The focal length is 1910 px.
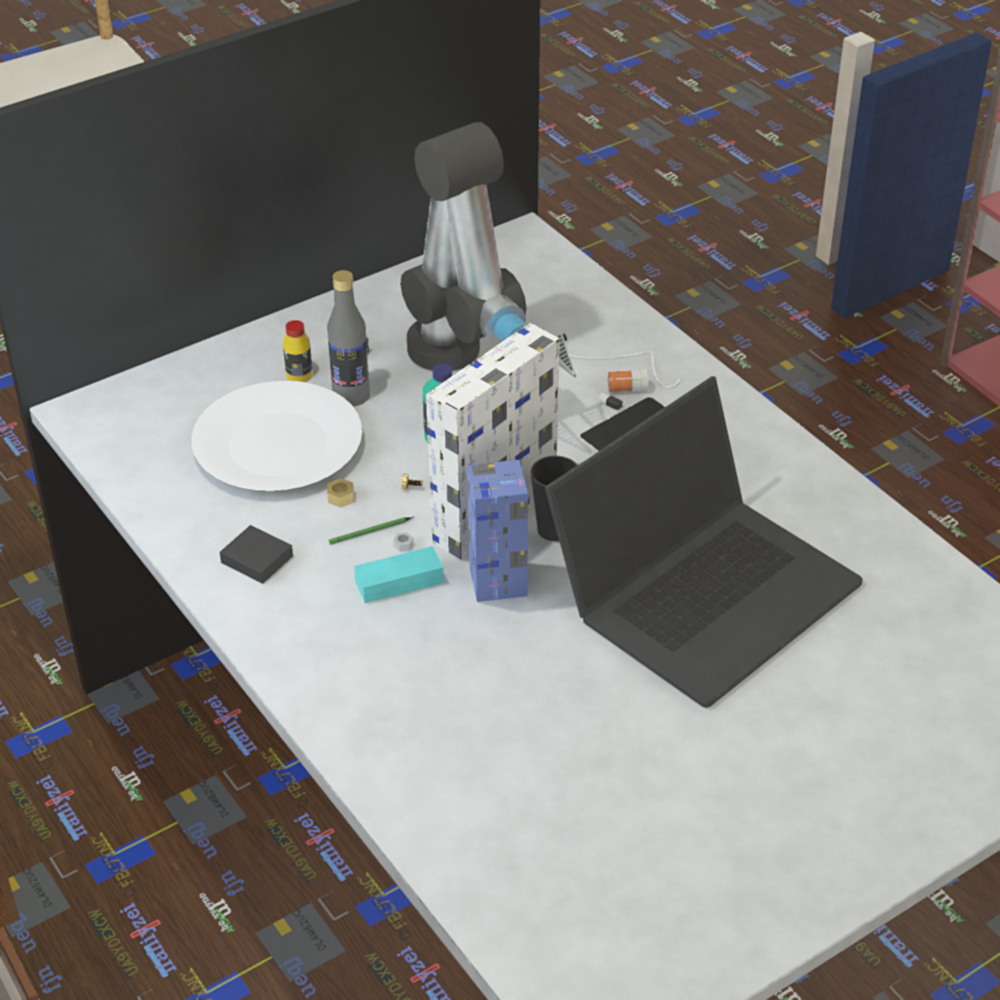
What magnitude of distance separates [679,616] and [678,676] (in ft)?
0.37

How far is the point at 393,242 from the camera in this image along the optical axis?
327.2 centimetres

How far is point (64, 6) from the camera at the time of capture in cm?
540.6

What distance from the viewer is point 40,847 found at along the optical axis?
10.525ft

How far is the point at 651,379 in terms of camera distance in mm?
3068

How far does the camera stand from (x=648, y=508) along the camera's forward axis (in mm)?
2698

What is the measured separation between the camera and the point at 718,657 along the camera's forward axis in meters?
2.60

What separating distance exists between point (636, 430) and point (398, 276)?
783mm

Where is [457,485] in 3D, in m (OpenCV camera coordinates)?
(-0.059, -0.020, 2.662)

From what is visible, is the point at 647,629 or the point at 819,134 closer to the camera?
the point at 647,629

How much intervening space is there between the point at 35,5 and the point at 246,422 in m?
2.89

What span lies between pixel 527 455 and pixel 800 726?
56.7 cm

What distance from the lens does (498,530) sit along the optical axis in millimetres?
2609

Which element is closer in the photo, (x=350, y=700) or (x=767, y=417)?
(x=350, y=700)

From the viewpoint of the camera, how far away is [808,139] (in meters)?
4.86

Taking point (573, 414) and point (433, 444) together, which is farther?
point (573, 414)

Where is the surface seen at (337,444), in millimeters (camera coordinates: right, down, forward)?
(-250, -86, 2937)
